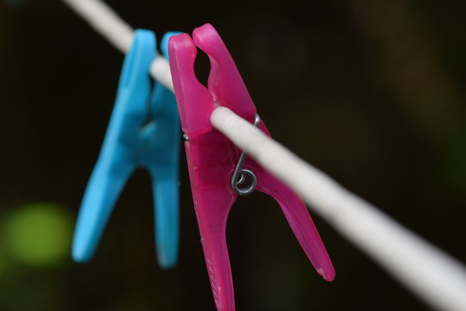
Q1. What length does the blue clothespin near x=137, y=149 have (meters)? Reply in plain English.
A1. Somewhere around 0.075 m.

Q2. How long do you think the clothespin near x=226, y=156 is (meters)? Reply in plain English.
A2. I'd guess 0.068 m.

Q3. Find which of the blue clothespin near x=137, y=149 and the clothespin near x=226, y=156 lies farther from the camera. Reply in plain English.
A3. My answer is the blue clothespin.

